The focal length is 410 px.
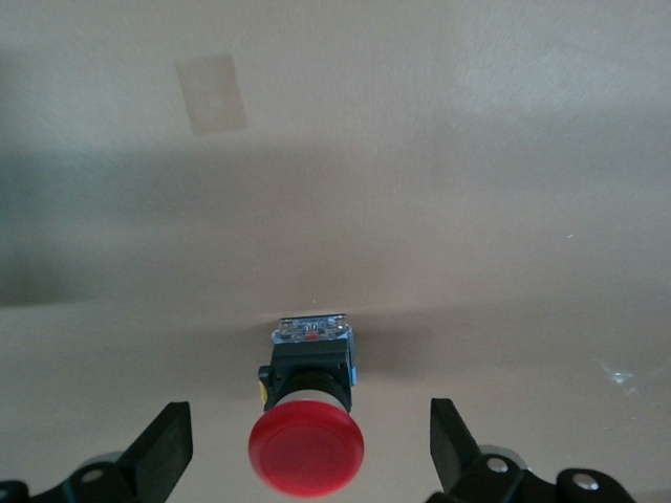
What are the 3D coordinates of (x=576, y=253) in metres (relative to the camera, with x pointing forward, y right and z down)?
(0.193, 0.113, -0.001)

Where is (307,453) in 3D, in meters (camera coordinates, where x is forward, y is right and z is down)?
(0.136, -0.010, 0.066)

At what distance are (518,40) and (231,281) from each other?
0.162m

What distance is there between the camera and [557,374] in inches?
8.40

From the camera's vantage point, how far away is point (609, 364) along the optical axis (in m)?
0.212

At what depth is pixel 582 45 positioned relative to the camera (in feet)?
0.544

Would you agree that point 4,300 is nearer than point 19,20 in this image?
No

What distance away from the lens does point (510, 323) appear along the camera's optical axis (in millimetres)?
203

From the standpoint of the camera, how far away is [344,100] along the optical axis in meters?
0.170

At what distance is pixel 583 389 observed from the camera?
0.710 ft

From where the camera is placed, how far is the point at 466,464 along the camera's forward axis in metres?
0.112

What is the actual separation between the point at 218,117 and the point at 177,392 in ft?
0.457

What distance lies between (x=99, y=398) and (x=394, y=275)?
0.166 meters

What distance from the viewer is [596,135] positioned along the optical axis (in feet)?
0.580

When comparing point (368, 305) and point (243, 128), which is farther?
point (368, 305)

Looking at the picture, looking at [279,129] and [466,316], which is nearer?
[279,129]

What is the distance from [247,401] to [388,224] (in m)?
0.118
